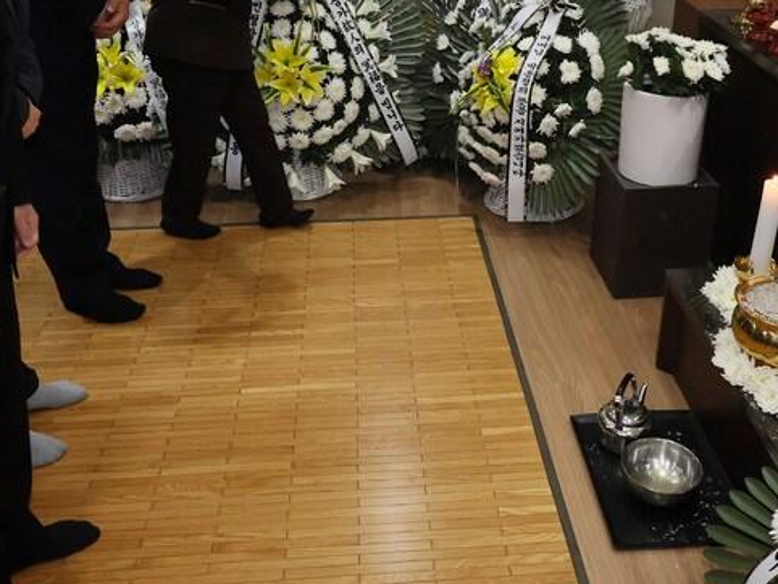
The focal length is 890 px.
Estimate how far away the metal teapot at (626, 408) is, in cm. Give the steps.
Endpoints: (646, 384), (604, 446)
True span ~ 20.2 cm
Apparent span = sqrt((646 - 604)**2 + (446 - 384)**2) = 75 px
Depth = focal length * true span / apparent span = 890 * 20.2 / 75 = 239.7 cm
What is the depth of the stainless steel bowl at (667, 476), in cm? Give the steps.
Endpoints: (620, 470), (704, 470)
True span ~ 21.1 cm
Apparent span = 704 - 620 = 84 px
Depth = focal length * true span / apparent span = 890 * 21.1 / 84 = 223.6 cm
